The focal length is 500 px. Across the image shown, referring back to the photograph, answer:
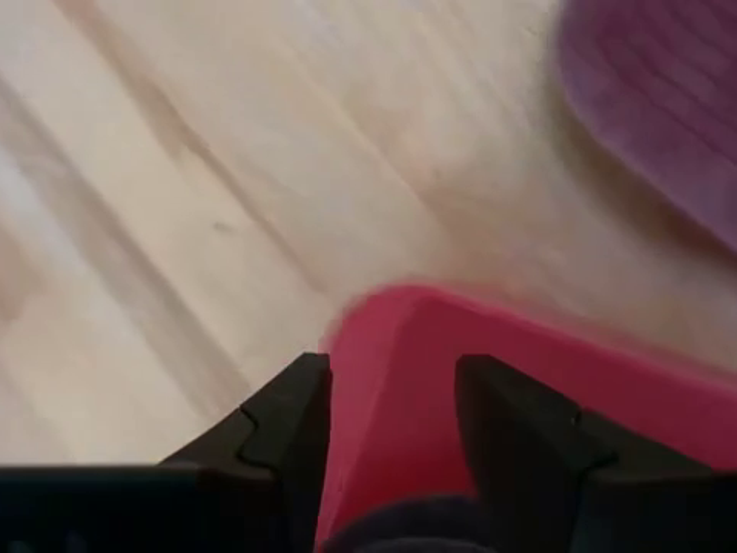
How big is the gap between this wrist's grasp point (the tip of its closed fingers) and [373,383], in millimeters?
66

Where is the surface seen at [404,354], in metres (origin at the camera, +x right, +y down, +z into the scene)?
(0.012, 0.026, 0.169)

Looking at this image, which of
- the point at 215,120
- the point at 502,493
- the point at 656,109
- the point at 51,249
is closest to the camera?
the point at 502,493

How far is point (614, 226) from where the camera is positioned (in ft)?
0.506

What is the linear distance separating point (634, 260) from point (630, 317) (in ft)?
0.058

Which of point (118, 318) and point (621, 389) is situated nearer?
point (621, 389)

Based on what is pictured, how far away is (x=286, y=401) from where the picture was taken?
77mm

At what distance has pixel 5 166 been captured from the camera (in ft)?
0.657

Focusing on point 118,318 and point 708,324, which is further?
point 118,318

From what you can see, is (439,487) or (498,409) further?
(439,487)

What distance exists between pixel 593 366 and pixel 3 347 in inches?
9.41

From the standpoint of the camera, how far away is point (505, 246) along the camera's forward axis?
0.162 meters

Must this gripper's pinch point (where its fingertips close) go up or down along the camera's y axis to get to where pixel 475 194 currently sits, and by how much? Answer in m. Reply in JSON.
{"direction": "up", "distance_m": 0.046}

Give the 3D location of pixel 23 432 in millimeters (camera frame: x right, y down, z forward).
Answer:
(-157, 71, 220)

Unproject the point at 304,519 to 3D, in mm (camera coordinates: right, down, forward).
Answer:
(-10, 37, 76)

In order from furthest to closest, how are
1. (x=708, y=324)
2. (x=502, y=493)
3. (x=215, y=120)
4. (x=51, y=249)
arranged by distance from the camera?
(x=51, y=249), (x=215, y=120), (x=708, y=324), (x=502, y=493)

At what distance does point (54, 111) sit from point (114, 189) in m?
0.040

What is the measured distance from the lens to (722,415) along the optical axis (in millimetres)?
149

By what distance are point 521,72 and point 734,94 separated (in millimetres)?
58

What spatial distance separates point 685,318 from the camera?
0.154 metres

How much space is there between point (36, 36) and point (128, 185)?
0.226 ft

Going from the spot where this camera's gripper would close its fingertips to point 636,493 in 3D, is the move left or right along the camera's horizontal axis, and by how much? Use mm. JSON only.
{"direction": "right", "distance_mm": 22}

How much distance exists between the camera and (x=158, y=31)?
0.581 ft

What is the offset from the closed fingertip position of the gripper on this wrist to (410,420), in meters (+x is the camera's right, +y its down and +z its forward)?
(0.008, 0.029, 0.060)

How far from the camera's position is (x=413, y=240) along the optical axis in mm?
168

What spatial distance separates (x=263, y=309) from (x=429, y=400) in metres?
0.068

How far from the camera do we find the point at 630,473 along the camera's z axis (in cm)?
5.8
